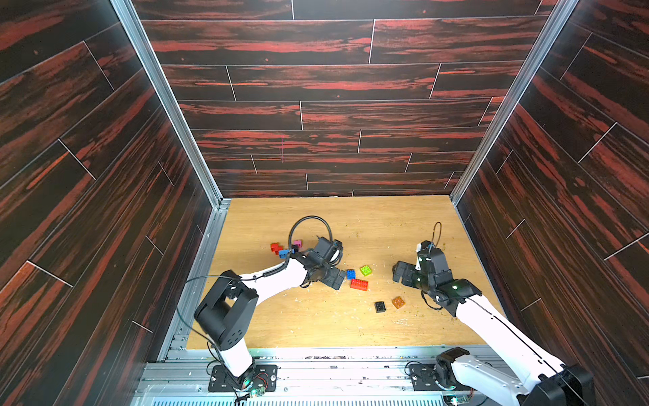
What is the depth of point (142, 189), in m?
0.761
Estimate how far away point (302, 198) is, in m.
1.245
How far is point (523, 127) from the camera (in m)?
0.829
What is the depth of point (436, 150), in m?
1.036
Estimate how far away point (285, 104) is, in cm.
87.7
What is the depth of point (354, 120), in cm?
91.8
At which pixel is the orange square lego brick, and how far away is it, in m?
(397, 302), 0.890 m
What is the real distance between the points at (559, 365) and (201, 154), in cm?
123.7
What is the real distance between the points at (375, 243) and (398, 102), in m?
0.562
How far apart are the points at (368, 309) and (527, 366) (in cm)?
50.6
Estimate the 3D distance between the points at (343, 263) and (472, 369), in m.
0.533
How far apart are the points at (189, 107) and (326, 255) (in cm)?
73.1
